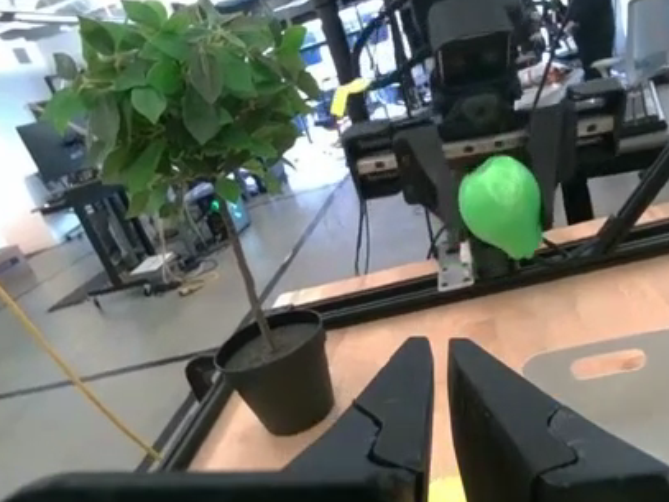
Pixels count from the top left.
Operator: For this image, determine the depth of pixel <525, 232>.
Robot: The camera sees pixel <525, 232> at a depth of 11.3 in.
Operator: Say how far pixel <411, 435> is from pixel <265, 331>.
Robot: Measured in 3D, the distance from pixel <411, 435> to pixel <265, 331> is 20.6 in.
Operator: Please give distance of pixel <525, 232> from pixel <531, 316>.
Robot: The distance of pixel <525, 232> from pixel <531, 316> is about 14.6 in.
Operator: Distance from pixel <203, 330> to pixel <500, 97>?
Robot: The Euclidean distance from pixel <500, 97> to pixel <203, 330> measures 129.9 in.
